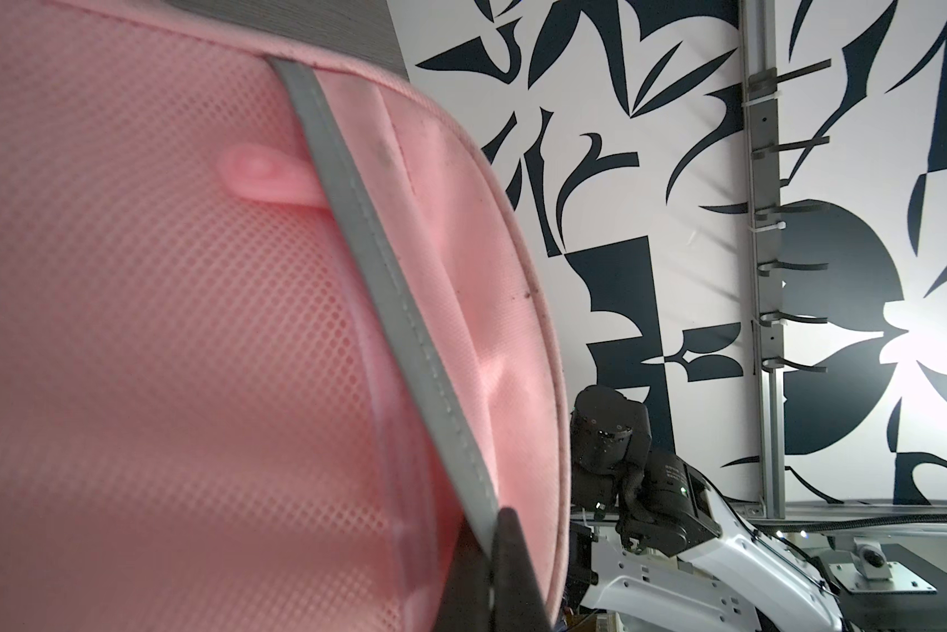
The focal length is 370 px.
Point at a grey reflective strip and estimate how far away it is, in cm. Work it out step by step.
Pixel: (319, 126)
Edges: (287, 61), (494, 533)
Span in the image = √((494 - 287)² + (533 - 61)²) = 515 px
True span ≈ 10.5 cm
Depth = focal length · true span / span in the image = 370 · 10.5 / 515 = 7.5 cm
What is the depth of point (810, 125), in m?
0.493
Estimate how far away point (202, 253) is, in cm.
6.9
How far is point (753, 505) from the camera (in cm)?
71.3
